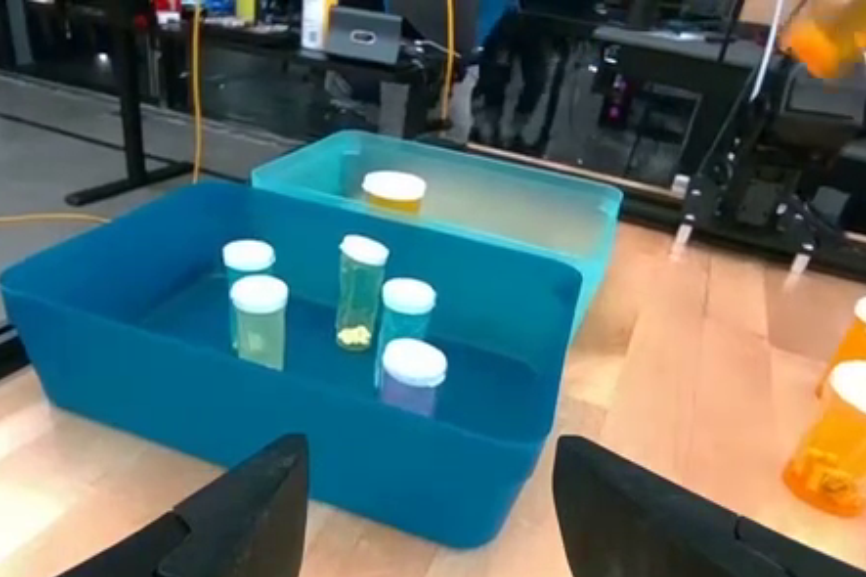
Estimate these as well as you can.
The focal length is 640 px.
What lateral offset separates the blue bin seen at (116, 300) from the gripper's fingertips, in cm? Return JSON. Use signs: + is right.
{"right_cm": -15.9}
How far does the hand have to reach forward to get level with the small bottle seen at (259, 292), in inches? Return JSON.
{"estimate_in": 7.9}
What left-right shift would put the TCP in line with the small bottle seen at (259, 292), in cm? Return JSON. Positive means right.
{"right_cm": -6.7}
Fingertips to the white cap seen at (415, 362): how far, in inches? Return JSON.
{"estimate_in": 6.2}
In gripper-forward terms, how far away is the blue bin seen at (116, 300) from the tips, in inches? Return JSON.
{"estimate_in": 10.0}
